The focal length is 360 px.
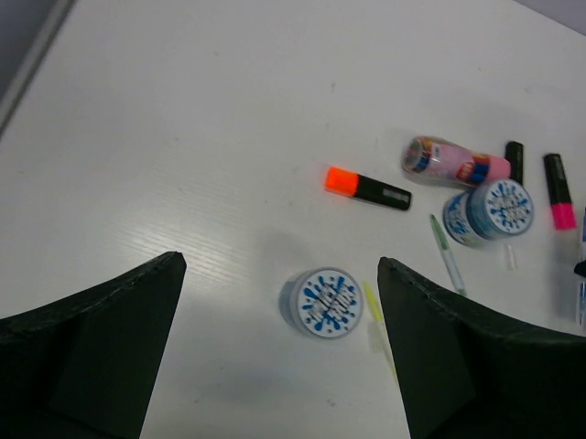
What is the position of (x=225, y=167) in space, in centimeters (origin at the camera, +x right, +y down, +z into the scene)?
(-7.2, -5.9, 38.4)

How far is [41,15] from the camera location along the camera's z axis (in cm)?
38.0

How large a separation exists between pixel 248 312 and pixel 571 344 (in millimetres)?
335

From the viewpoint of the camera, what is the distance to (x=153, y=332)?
0.397 feet

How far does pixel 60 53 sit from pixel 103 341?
0.392 meters

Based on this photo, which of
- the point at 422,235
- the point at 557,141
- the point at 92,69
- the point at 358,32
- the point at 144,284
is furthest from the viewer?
the point at 557,141

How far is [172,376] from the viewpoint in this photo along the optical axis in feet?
1.104

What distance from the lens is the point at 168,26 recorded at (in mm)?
397

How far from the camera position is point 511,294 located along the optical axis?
0.441m

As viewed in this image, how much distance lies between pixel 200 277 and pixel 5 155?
0.216 metres

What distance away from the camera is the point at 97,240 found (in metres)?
0.342

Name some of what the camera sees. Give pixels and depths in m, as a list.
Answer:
- orange-ended marker (365, 187): 0.402 m
- thin yellow pen (374, 307): 0.394 m
- blue-white disc (322, 302): 0.313 m
- thin green pen (447, 251): 0.429 m

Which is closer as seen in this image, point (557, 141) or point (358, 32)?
point (358, 32)

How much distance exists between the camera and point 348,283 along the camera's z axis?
1.056 ft

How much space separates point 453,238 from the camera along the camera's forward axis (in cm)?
43.2

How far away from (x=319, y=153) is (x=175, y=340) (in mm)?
250

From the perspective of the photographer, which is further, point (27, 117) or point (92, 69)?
point (92, 69)

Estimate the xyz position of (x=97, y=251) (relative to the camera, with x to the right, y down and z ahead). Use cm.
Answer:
(-18.6, 2.7, 34.0)
